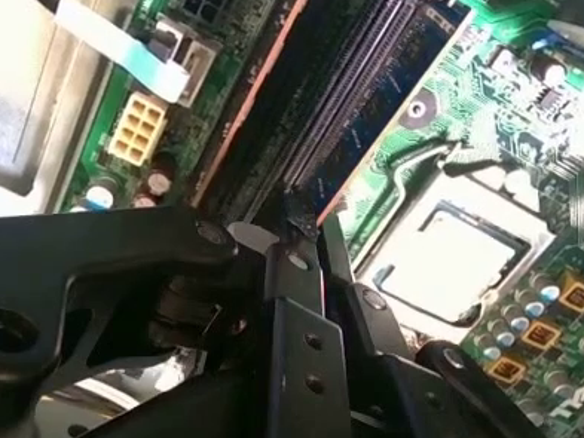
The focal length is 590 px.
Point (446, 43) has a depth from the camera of 14.6cm.
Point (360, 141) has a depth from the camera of 16.0cm.
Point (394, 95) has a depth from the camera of 15.5cm.
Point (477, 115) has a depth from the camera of 17.2cm.
